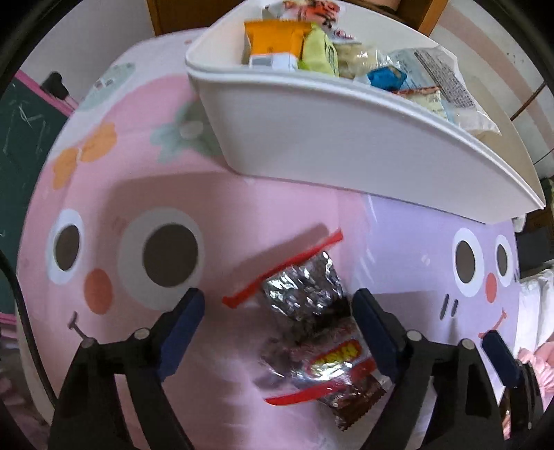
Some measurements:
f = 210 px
[request] Are the camera and the blue wrapper located at (x=384, y=78) separated by more than 5 cm? Format: JSON
[reply] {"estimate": true}
[request] Depth of the loose snack bag located at (x=311, y=311) from the viewer (cm)? Format: JSON
[reply] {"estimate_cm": 9.9}
[request] distance from camera to pixel (x=296, y=241) (cm)? Format: JSON
[reply] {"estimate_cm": 13.1}
[request] Give the depth of pixel (x=184, y=321) relative to the camera. Measure in cm. Format: JSON
[reply] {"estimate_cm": 8.4}
